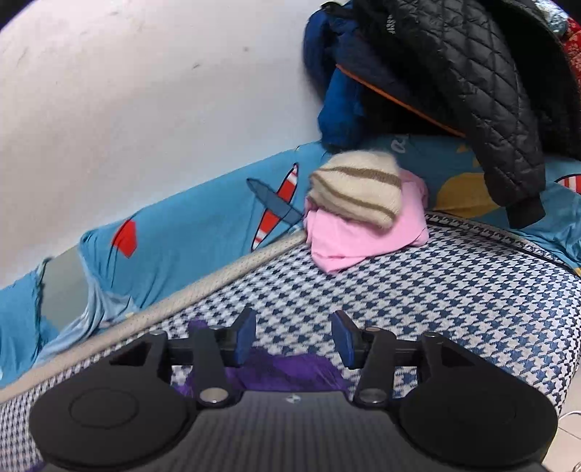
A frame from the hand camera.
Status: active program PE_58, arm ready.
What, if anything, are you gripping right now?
nothing
Guess how far point <174, 211> is from the lens. Answer in m.
Close to 0.464 m.
How much distance separates the camera from the pink garment at <361, 239>? Answer in m.
I'd estimate 0.443 m.
How far is point <378, 293> from where the picture was taken? Answer in m.
Somewhere near 0.365 m.
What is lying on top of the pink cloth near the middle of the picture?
a cream, striped knitted item
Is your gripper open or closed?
open
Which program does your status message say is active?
PE_58
